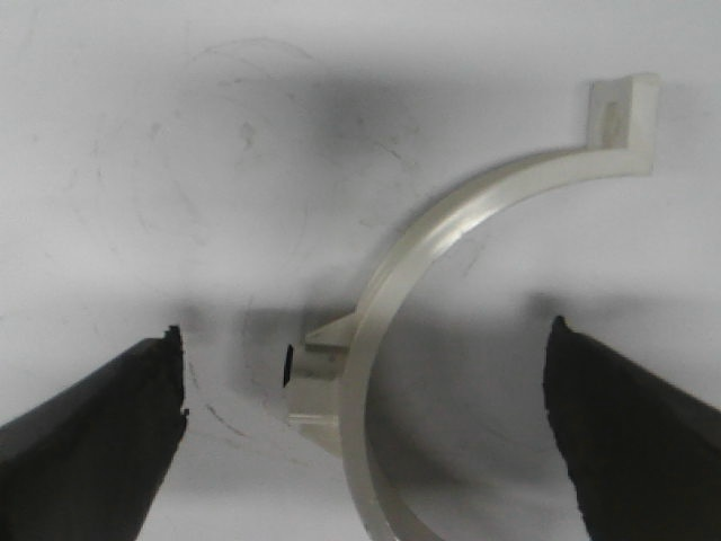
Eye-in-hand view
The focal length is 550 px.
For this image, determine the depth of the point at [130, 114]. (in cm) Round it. 13 cm
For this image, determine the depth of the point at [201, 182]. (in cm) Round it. 13 cm
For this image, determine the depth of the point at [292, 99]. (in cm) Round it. 13 cm
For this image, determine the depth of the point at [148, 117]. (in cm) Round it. 13 cm
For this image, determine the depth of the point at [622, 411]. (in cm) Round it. 9 cm
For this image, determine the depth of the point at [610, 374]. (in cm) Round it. 9 cm
